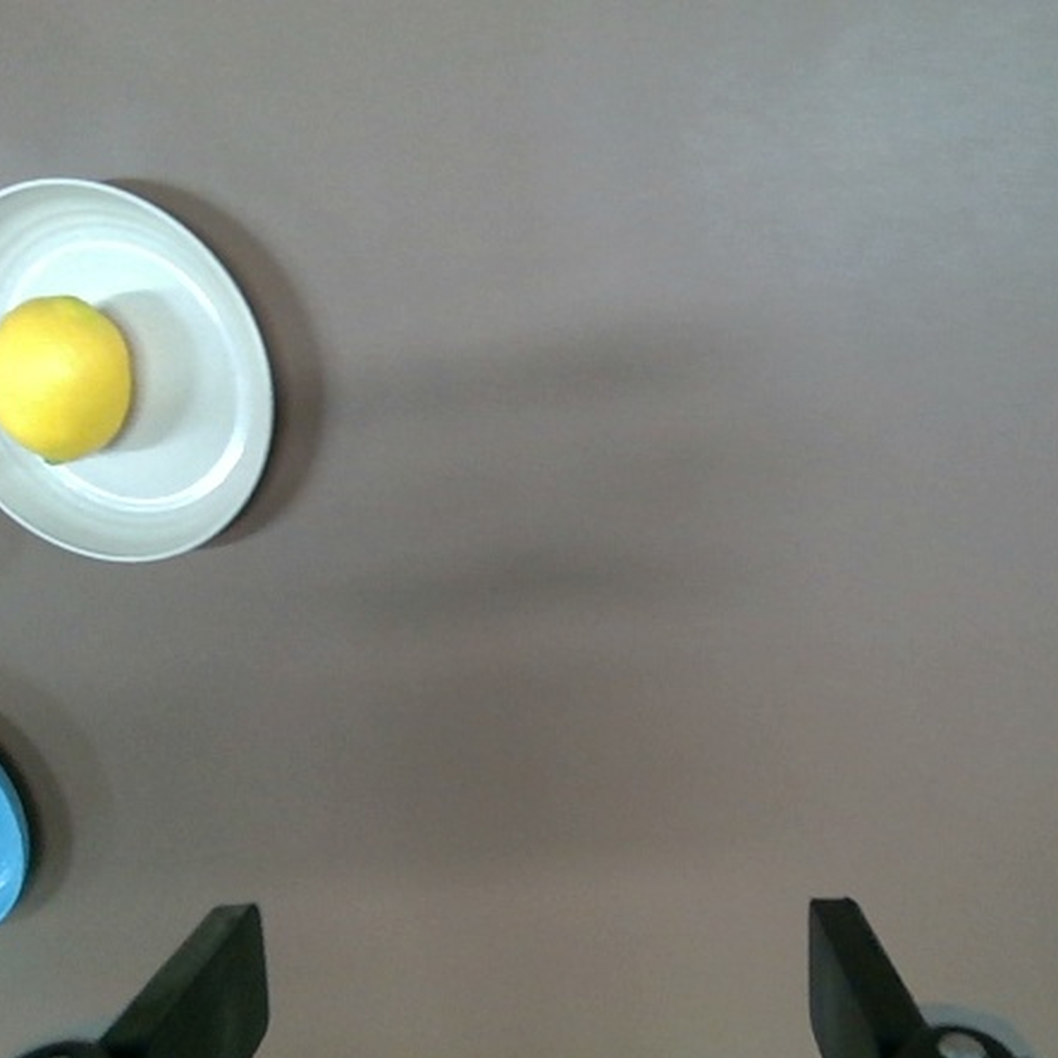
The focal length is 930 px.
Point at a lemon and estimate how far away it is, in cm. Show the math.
Position in the image: (56, 364)
Endpoints: (58, 297), (58, 462)
Size in the image = 462 − 297 = 165 px
Physical size ≈ 8.1 cm
Distance from the camera = focal length × physical size ÷ size in the image = 930 × 8.1 ÷ 165 = 45.7 cm
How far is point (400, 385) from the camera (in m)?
0.482
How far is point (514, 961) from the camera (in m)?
0.592
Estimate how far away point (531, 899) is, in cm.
57.4
